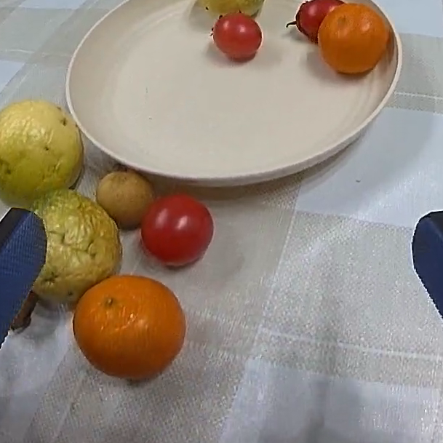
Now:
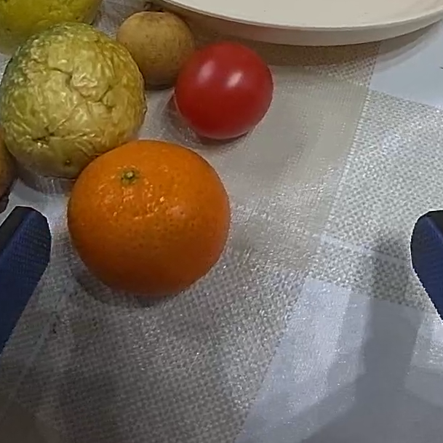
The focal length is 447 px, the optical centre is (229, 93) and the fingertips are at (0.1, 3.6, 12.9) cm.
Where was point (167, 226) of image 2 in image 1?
[137, 333]
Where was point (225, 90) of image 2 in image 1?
[175, 231]
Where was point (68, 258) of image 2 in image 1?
[77, 358]
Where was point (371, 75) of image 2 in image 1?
[296, 198]
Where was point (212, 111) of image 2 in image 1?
[168, 247]
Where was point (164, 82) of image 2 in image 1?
[133, 225]
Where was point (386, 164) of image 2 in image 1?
[308, 268]
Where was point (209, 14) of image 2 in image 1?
[161, 174]
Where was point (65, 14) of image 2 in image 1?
[55, 180]
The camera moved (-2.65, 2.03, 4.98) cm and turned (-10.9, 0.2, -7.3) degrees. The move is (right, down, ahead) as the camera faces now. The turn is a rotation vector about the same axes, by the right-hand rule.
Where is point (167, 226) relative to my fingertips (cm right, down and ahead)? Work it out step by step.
In image 1: (137, 333)
Lens distortion: too large to triangulate
Depth by eye ≈ 9.6 cm
Right of the camera ≈ -1.4 cm
Down from the camera ≈ 3.0 cm
Offset = (right, down, depth) − fingertips = (-1.4, 3.0, 9.6) − (0.1, 3.6, 12.9) = (-1.5, -0.6, -3.3) cm
Between the fingers? maybe
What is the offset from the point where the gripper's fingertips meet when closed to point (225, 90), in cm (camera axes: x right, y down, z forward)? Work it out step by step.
In image 1: (175, 231)
Lens distortion: small
Without the rotation = (175, 231) rotated by (10.9, -0.2, 7.3) degrees = (164, 135)
Shift in x = 164 − 225 = -61 px
Pixels from centre = 164 − 229 = -65 px
Depth = (focal length × move right − pixels from centre × move ahead) / shift = (447 × (-2.65) − (-65) × 4.98) / (-61) = (-1184.55 − (-323.7)) / (-61) = -860.85 / (-61) = 14.1 cm
Right of the camera = (x − centre x) × depth / focal length = (225 − 229) × 14.1 / 447 = -0.1 cm
Down from the camera = (y − centre y) × depth / focal length = (90 − 93) × 14.1 / 447 = -0.1 cm
Offset = (right, down, depth) − fingertips = (-0.1, -0.1, 14.1) − (0.1, 3.6, 12.9) = (-0.2, -3.7, 1.2) cm
Between the fingers? no
